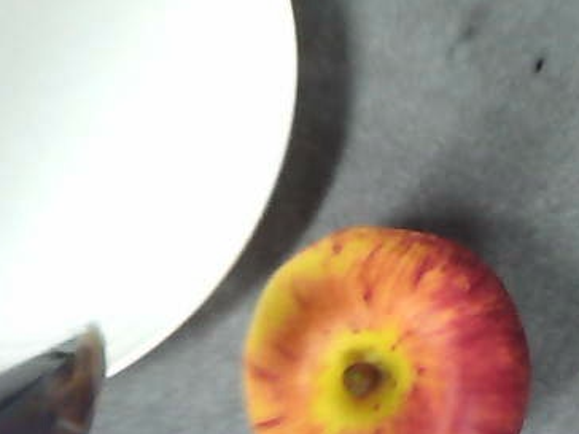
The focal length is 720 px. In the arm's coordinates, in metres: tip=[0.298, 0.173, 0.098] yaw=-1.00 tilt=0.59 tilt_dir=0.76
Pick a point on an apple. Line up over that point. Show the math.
Apple: at (387, 375)
Spot straight below the gripper: (369, 351)
Offset right in the picture ≈ 0.003 m
Offset up in the picture ≈ -0.006 m
Picture right, in the arm's axes = (cos(yaw), sin(yaw)) = (cos(-1.00), sin(-1.00)) = (0.540, -0.841)
Picture up, in the arm's axes = (-sin(yaw), cos(yaw)) = (0.841, 0.540)
Move = offset right × picture right + offset up × picture up = 0.003 × (0.540, -0.841) + (-0.006) × (0.841, 0.540) = (-0.003, -0.006) m
Goal = tip + move = (0.298, 0.173) + (-0.003, -0.006) = (0.295, 0.167) m
Distance to move = √((-0.003)² + (-0.006)²) = 0.007 m
Lined up before the move (within 0.02 m)? 0.007 < 0.02, so yes
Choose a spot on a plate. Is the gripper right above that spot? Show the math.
Plate: at (34, 100)
Spot straight below the gripper: (369, 351)
Offset right in the picture ≈ -0.123 m
Offset up in the picture ≈ 0.085 m
Picture right, in the arm's axes = (cos(yaw), sin(yaw)) = (cos(-1.00), sin(-1.00)) = (0.540, -0.841)
Picture up, in the arm's axes = (-sin(yaw), cos(yaw)) = (0.841, 0.540)
Move = offset right × picture right + offset up × picture up = -0.123 × (0.540, -0.841) + 0.085 × (0.841, 0.540) = (0.005, 0.149) m
Goal = tip + move = (0.298, 0.173) + (0.005, 0.149) = (0.303, 0.322) m
Distance to move = √(0.005² + 0.149²) = 0.149 m
Lined up (within 0.02 m)? 0.149 ≥ 0.02, so no
